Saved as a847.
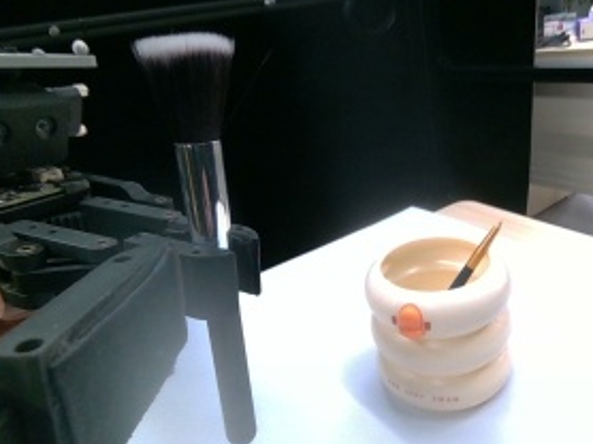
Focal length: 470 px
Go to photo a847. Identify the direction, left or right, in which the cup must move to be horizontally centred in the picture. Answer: left
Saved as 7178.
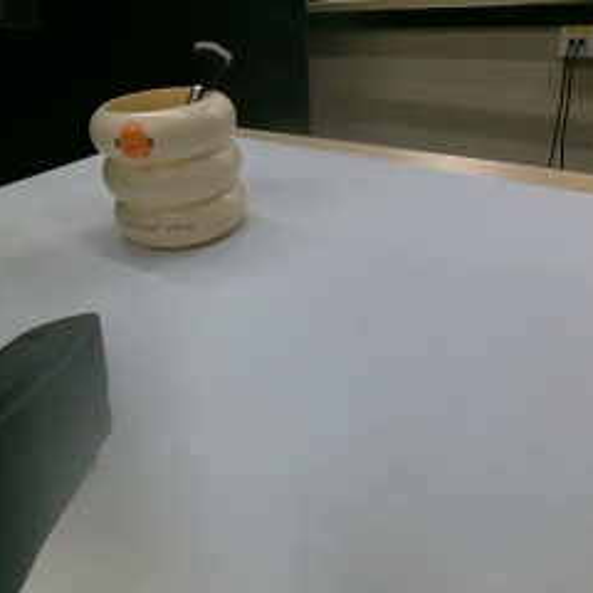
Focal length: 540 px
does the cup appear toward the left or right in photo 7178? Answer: left
